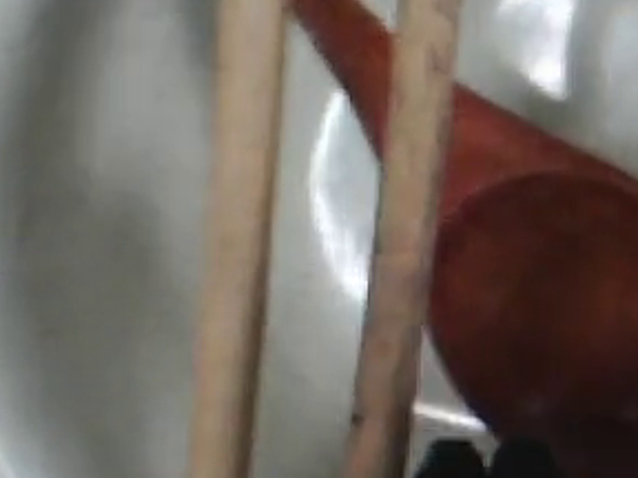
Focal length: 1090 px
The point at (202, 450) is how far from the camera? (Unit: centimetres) 11.6
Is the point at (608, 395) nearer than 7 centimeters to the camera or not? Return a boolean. False
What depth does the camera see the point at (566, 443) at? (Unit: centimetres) 14.1
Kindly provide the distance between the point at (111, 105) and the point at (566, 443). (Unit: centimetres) 7.5
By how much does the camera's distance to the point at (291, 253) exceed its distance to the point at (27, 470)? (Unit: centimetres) 3.3
